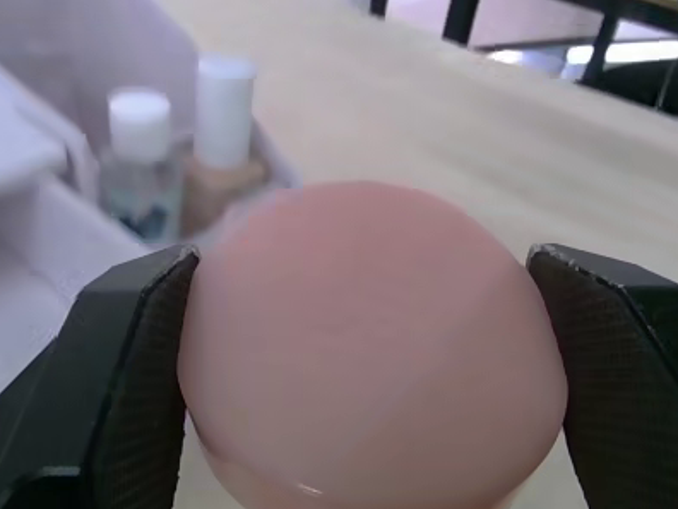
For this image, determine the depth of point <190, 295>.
About 9.4 cm
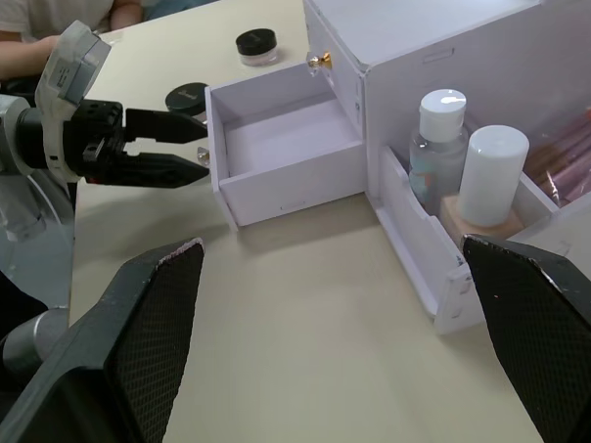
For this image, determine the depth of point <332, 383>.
About 22.8 cm
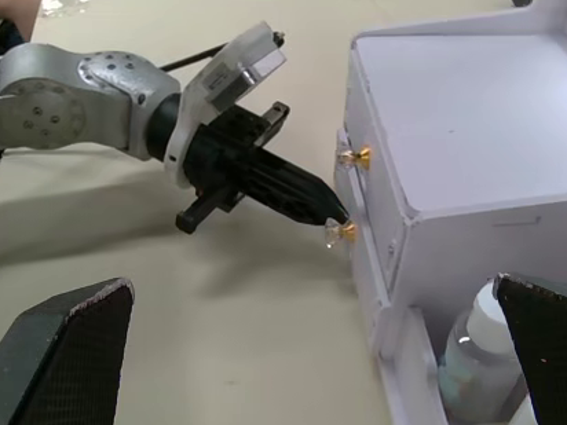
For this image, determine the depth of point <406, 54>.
About 32.4 cm
